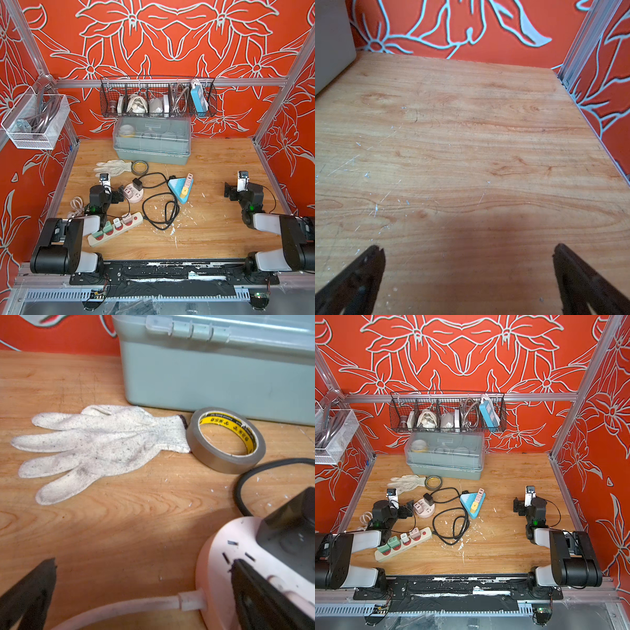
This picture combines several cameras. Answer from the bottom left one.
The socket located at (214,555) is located 2.7 inches from the end effector's fingertips.
